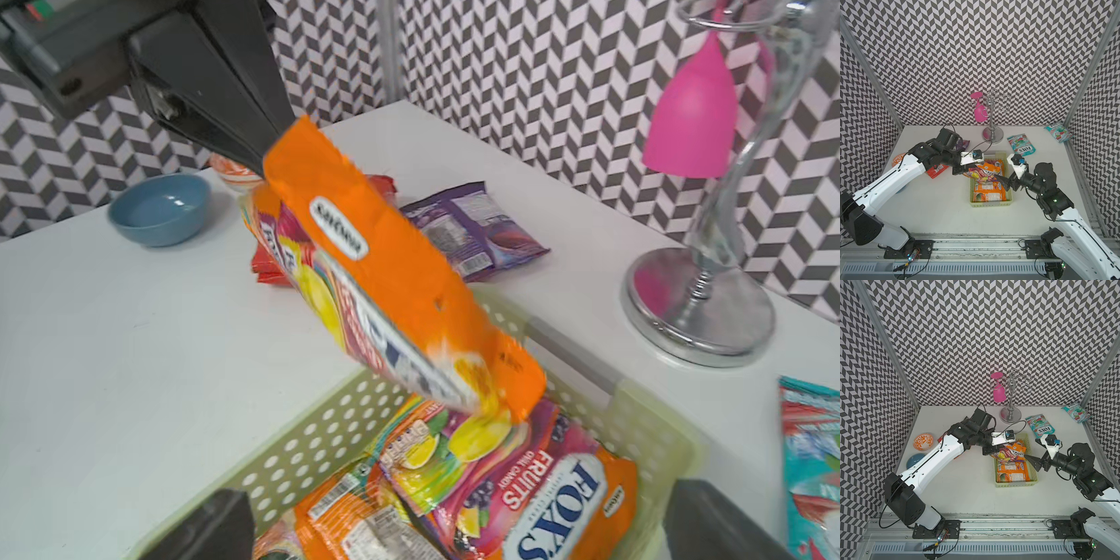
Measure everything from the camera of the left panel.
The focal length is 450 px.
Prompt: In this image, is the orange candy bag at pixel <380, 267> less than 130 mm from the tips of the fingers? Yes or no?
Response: yes

